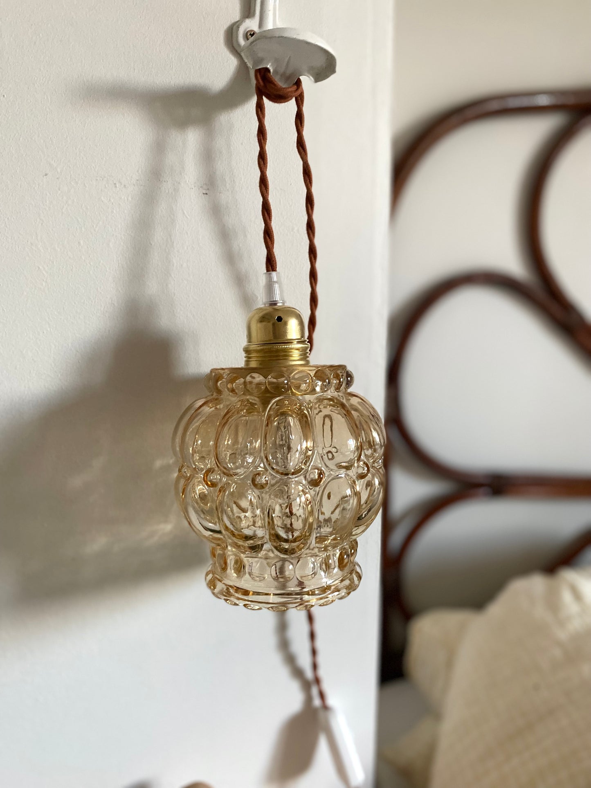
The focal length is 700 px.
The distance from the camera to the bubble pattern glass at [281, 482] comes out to 43.3 cm.
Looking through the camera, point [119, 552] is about 51.2 cm away.
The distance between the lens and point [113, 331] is 48.7 cm.
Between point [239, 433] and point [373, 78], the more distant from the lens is point [373, 78].
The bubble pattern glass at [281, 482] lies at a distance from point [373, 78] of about 33.9 cm.
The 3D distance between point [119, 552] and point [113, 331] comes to 16.2 cm.
